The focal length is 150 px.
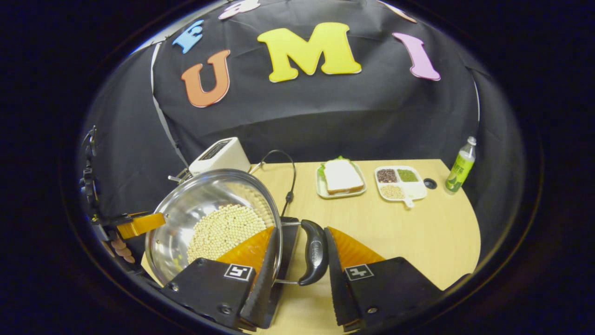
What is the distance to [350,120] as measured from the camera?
1.815 feet

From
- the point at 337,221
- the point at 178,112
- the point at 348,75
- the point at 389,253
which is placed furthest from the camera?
the point at 178,112

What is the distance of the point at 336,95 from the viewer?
0.503 meters

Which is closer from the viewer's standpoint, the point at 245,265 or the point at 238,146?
the point at 245,265

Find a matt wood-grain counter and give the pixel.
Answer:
(418, 232)

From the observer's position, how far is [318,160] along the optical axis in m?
0.704

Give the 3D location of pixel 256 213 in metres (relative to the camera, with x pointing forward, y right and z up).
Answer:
(0.223, -0.066, -0.076)

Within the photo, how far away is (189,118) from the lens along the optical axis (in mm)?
611

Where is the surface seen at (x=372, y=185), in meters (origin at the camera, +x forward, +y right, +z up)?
(0.429, 0.231, -0.051)

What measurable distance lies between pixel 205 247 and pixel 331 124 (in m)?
0.614

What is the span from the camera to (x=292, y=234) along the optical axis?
29.4 cm

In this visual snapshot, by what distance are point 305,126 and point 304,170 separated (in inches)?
8.44

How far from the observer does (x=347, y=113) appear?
1.766ft

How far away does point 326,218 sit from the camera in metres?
0.366

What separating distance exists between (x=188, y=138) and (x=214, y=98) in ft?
1.154

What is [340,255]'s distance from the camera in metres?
0.088

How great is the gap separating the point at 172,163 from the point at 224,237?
2.540ft
